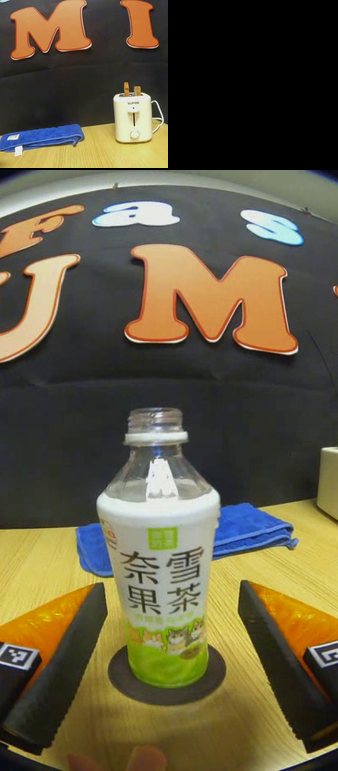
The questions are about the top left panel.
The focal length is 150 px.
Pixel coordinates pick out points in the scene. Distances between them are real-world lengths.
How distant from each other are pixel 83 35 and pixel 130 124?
1.588 ft

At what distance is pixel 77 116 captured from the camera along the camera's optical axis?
68.6 cm

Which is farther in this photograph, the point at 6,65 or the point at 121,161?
the point at 6,65

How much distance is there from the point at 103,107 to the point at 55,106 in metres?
0.226

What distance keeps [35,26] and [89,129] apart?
63.0cm

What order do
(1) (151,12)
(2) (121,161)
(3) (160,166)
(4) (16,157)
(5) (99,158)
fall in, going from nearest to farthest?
1. (3) (160,166)
2. (2) (121,161)
3. (5) (99,158)
4. (4) (16,157)
5. (1) (151,12)

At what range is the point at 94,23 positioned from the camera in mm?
668

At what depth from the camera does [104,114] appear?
68.7 centimetres

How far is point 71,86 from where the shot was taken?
678 mm

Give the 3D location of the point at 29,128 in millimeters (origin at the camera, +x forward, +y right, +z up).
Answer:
(685, -276, -242)

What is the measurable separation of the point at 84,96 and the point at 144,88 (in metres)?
0.287

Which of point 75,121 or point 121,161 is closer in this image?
point 121,161

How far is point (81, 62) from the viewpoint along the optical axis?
26.62 inches

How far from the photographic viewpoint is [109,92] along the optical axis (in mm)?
683

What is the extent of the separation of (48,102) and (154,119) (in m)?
0.529

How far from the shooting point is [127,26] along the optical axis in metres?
0.667

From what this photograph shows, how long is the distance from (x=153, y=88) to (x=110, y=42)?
320 mm

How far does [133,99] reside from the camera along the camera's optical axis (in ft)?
1.470

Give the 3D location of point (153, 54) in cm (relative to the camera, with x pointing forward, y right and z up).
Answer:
(66.9, 33.1, 17.8)

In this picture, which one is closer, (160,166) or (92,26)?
(160,166)

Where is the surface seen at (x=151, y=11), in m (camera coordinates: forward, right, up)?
(0.655, 0.339, 0.462)

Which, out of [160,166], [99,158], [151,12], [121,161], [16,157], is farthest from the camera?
[151,12]

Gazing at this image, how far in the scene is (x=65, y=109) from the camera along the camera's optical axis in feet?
2.240
